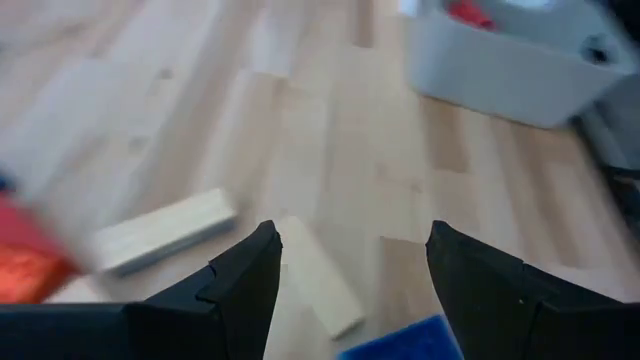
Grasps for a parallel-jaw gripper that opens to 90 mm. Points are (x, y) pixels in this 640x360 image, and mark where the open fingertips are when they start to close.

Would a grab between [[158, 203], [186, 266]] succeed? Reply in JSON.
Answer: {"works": true}

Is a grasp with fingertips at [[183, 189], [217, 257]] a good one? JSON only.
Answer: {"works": true}

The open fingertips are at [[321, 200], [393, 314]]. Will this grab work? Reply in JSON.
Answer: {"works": false, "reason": "misses"}

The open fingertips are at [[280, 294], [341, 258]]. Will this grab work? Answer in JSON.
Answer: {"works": true}

